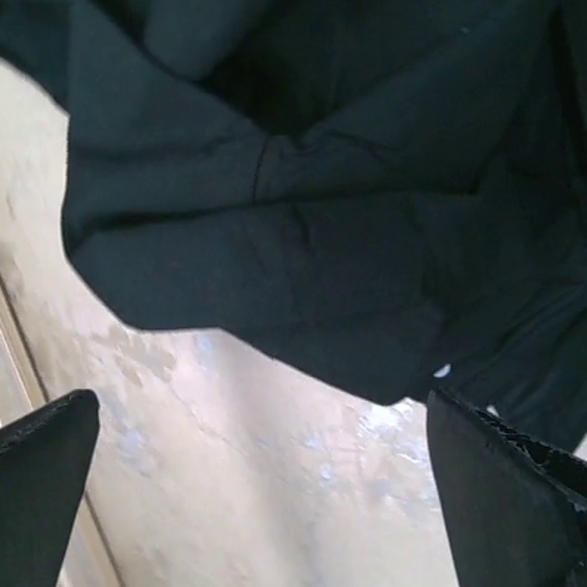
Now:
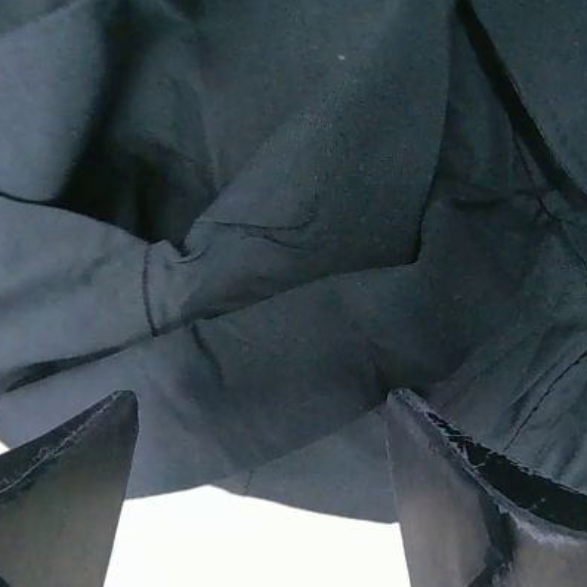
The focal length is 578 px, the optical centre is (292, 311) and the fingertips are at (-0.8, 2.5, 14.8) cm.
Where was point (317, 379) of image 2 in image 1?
[378, 268]
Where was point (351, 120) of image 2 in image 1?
[456, 80]
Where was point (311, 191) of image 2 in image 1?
[411, 125]
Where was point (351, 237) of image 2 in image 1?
[430, 166]
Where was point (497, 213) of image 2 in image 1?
[535, 181]
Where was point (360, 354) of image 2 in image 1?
[416, 254]
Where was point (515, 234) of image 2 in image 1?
[544, 200]
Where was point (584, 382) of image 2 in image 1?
[560, 329]
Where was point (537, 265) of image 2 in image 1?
[554, 227]
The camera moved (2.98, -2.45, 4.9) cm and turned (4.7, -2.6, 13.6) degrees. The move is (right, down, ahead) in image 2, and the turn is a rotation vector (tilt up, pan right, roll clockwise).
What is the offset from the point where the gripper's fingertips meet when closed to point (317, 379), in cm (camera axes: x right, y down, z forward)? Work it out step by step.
Same point in image 1: (378, 268)
Lens distortion: small
Without the rotation = (378, 268) rotated by (-4.7, 2.6, -13.6) degrees = (397, 293)
Shift in y = 293 − 379 = -86 px
Pixels from centre = 293 − 311 = -18 px
Depth = (focal length × move down − pixels from centre × move ahead) ÷ shift = (578 × (-2.45) − (-18) × 4.9) ÷ (-86) = (-1416.1 − (-88.2)) ÷ (-86) = -1327.9 ÷ (-86) = 15.4 cm
Right of the camera = (x − centre x) × depth ÷ focal length = (317 − 292) × 15.4 ÷ 578 = 0.7 cm
Down from the camera = (y − centre y) × depth ÷ focal length = (379 − 311) × 15.4 ÷ 578 = 1.8 cm
From the fingertips = (right, down, depth) − fingertips = (0.7, 1.8, 15.4) − (-0.8, 2.5, 14.8) = (1.5, -0.7, 0.6) cm
Between the fingers? maybe
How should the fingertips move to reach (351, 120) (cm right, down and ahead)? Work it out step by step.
Same point in image 1: (456, 80)
Lens distortion: small
Without the rotation = (456, 80) rotated by (-4.7, 2.6, -13.6) degrees = (426, 97)
Shift in x = 426 − 351 = 75 px
Pixels from centre = 426 − 292 = 134 px
Depth = (focal length × move right − pixels from centre × move ahead) ÷ shift = (578 × 2.98 − 134 × 4.9) ÷ 75 = (1722.44 − 656.6) ÷ 75 = 1065.84 ÷ 75 = 14.2 cm
Right of the camera = (x − centre x) × depth ÷ focal length = (351 − 292) × 14.2 ÷ 578 = 1.4 cm
Down from the camera = (y − centre y) × depth ÷ focal length = (120 − 311) × 14.2 ÷ 578 = -4.7 cm
From the fingertips = (right, down, depth) − fingertips = (1.4, -4.7, 14.2) − (-0.8, 2.5, 14.8) = (2.2, -7.2, -0.6) cm
Between the fingers? no
